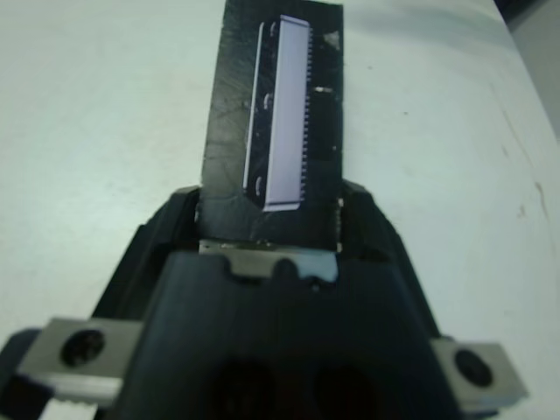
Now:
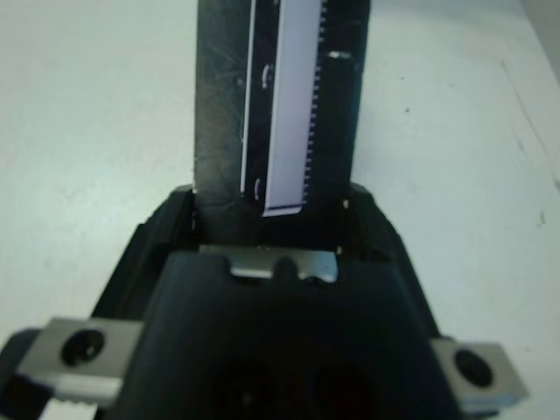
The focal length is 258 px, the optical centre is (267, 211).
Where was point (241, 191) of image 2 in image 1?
moved
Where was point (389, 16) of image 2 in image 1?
[391, 42]
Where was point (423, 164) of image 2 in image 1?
[412, 156]
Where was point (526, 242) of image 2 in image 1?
[505, 229]
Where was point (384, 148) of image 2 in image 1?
[378, 140]
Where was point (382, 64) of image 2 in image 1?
[382, 77]
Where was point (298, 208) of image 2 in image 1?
moved
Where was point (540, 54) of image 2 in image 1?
[529, 81]
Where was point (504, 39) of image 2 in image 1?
[494, 67]
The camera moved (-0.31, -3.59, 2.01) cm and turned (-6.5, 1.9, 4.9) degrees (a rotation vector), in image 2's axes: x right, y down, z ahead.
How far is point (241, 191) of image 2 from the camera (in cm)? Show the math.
Match in image 1: it moved, so can't triangulate
Estimated depth ≈ 9.4 cm
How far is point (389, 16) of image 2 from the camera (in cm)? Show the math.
Match in image 1: (391, 42)
Lens distortion: small
With the camera's turn undone = (391, 42) rotated by (6.5, -1.9, -4.9) degrees = (374, -11)
Disparity in y = -11 - 16 = -27 px
Pixels from centre = -11 - 211 = -222 px
Depth = (focal length · move down - pixels from centre · move ahead) / disparity = (258 · (-3.59) - (-222) · 2.01) / (-27) = (-926.22 - (-446.22)) / (-27) = -480 / (-27) = 17.8 cm
